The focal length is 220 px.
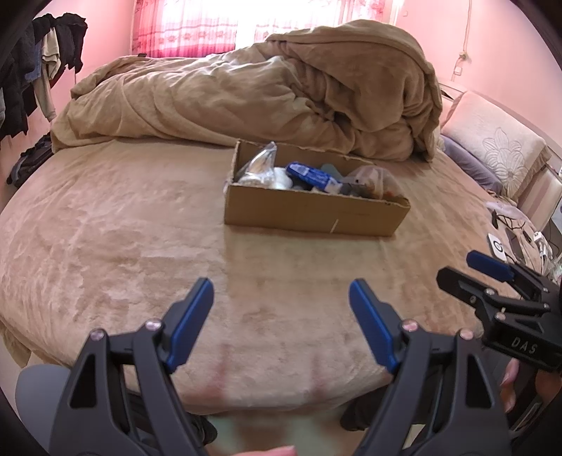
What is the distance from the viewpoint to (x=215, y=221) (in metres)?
0.270

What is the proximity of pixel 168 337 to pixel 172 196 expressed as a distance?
0.888ft

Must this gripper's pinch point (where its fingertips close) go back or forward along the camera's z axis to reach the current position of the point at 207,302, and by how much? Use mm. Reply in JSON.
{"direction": "back", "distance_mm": 24}

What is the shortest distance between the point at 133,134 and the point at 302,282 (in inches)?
20.89

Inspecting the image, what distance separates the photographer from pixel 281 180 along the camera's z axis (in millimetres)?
282

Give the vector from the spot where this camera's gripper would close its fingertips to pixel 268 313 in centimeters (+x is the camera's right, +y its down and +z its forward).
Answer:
(-1.1, 5.1, 7.3)

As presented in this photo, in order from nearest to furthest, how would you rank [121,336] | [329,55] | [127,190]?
[121,336] → [127,190] → [329,55]

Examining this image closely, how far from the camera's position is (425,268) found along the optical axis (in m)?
0.271

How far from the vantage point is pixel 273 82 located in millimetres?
375

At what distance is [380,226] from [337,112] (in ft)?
1.106

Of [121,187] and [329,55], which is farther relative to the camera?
[329,55]

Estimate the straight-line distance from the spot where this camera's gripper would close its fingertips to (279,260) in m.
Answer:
0.117

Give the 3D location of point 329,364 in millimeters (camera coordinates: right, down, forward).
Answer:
(50, 136, 178)

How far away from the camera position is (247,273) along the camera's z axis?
22.8 centimetres

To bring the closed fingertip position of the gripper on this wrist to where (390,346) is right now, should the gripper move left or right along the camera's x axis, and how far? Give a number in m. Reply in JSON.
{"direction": "right", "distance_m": 0.043}

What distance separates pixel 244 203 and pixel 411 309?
0.807ft

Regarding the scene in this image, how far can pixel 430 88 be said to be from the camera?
0.358 m

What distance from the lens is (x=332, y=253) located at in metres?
0.268

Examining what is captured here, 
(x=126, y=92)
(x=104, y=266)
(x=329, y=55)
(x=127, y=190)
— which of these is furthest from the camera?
(x=126, y=92)

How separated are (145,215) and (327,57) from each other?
1.452ft

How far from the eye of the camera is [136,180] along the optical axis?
0.315 metres

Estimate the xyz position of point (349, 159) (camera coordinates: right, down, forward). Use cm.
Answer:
(11.8, -11.5, 33.9)

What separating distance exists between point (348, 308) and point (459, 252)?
0.294 metres

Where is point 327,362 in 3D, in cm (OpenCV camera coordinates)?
(4.8, 13.4, 17.9)

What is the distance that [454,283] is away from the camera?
0.114 metres

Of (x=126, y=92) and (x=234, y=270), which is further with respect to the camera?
(x=126, y=92)

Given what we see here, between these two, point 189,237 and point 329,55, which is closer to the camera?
point 189,237
